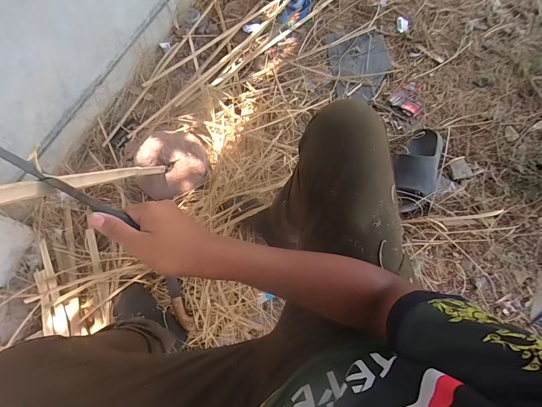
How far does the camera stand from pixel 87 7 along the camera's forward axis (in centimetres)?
83.1

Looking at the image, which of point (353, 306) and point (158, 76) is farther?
point (158, 76)

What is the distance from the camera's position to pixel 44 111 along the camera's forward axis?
2.766 feet

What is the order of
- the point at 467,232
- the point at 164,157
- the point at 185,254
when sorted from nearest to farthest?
the point at 185,254 → the point at 467,232 → the point at 164,157

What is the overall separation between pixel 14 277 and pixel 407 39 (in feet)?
4.66

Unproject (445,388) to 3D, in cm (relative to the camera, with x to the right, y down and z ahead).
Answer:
(11.8, 12.5, 20.4)

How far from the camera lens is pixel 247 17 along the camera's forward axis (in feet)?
3.71

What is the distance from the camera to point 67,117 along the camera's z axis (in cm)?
91.7

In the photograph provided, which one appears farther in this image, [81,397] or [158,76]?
[158,76]

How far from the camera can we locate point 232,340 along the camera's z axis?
0.76 metres

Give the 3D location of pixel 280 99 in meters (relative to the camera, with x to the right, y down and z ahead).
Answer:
(0.031, -0.343, 0.993)

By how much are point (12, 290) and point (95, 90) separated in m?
0.65

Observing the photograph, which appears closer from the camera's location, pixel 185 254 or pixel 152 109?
pixel 185 254

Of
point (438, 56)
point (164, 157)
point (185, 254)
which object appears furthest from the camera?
point (438, 56)

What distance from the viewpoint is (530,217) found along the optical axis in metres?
0.76

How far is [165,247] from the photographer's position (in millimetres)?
325

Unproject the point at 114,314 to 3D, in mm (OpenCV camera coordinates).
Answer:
(-419, 298, 807)

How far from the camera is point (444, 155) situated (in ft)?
2.76

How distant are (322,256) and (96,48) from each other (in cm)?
96.7

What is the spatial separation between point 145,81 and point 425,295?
1.09 meters

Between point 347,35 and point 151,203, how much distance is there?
1.01 m

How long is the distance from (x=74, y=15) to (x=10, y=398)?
0.89 meters

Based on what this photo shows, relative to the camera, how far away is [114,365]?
38.6 cm
